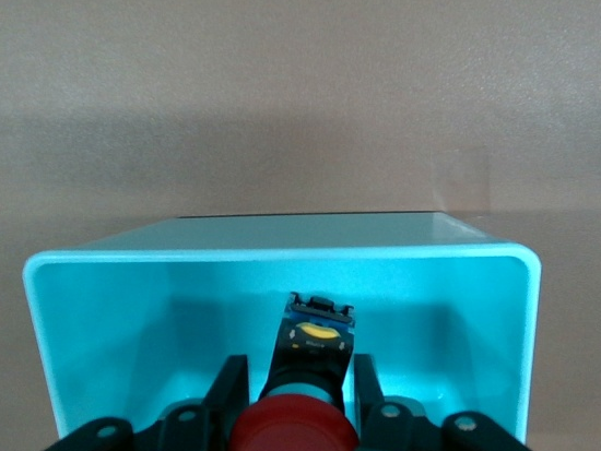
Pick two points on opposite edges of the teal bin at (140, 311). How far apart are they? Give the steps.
Real size ≈ 14.1 cm
Opposite edges: (33, 322), (534, 327)
Size in the image = √((534 - 33)² + (327 - 322)²) = 501 px
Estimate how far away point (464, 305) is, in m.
0.17
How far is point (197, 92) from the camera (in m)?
0.17
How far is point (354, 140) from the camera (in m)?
0.18
